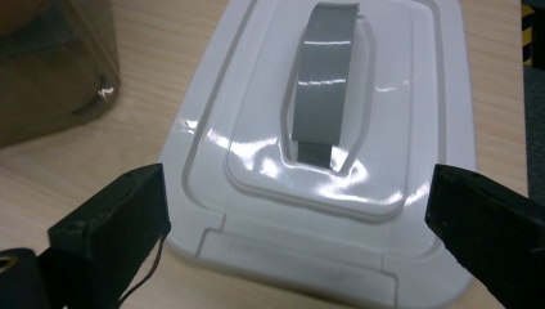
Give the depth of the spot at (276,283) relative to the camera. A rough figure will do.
approx. 5 inches
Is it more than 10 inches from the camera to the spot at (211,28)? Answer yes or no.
no
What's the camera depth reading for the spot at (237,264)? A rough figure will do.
approx. 5 inches
